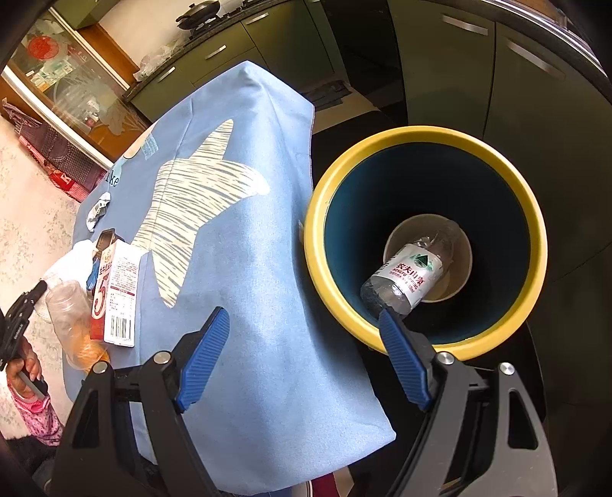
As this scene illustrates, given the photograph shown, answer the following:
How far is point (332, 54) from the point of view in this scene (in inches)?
42.92

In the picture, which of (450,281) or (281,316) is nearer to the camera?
(281,316)

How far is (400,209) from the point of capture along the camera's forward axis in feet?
0.995

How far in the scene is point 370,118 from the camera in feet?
3.661

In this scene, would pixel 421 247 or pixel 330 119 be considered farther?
pixel 330 119

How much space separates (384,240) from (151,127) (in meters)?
0.486

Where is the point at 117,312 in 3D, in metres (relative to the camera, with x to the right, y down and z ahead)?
(-0.187, 0.063, 0.175)

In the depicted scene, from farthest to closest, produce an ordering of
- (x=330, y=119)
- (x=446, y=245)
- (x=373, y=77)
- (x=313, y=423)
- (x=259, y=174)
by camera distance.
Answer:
(x=330, y=119) → (x=373, y=77) → (x=446, y=245) → (x=259, y=174) → (x=313, y=423)

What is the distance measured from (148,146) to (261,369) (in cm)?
44.6

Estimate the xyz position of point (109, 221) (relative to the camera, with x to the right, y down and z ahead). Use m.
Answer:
(-0.357, -0.053, 0.321)

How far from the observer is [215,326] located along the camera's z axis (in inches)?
3.94

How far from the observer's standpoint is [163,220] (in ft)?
0.753

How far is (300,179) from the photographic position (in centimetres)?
30.2

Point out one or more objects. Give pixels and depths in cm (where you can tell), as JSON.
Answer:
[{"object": "yellow-rimmed bin", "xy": [420, 138], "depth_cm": 21.1}, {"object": "plastic water bottle", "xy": [409, 275]}, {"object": "paper bowl", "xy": [459, 263], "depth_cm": 26.8}, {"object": "carton", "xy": [118, 290], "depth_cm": 18.4}]

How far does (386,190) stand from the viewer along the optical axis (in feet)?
0.899

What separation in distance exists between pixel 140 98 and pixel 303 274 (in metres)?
1.676

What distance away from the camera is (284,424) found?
119 millimetres

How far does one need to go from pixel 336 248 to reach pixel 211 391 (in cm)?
17.7
